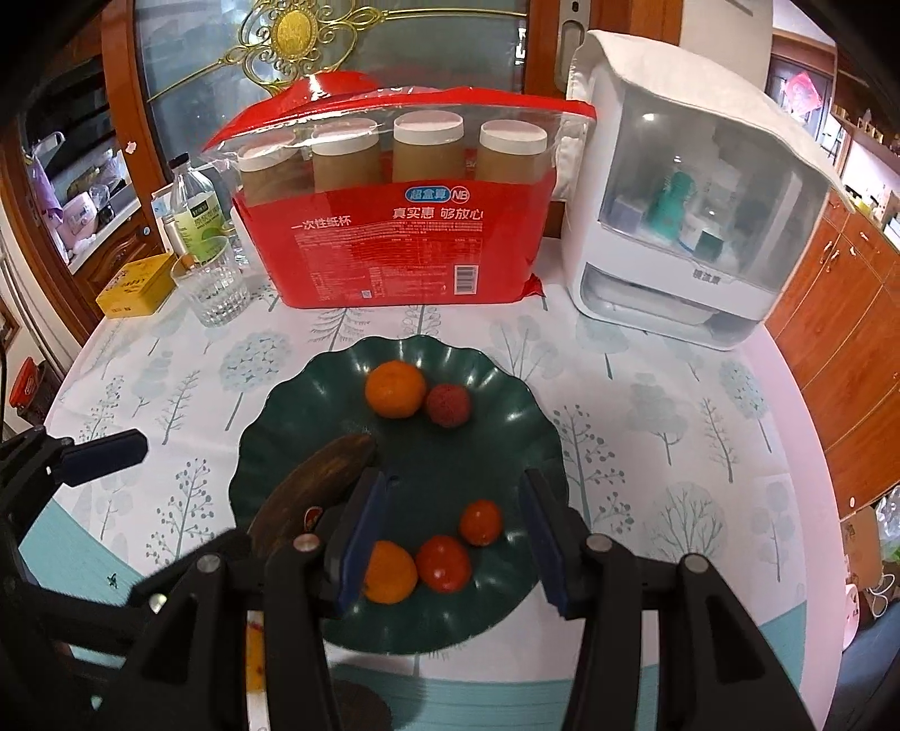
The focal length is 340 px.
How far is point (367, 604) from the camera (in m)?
0.18
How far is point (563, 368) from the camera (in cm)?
30.7
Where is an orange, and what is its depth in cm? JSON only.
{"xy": [395, 387], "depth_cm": 24.9}
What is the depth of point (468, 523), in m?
0.20
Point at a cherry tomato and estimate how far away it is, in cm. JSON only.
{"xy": [482, 519], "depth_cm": 20.3}
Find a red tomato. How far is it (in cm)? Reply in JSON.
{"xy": [442, 559], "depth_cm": 18.5}
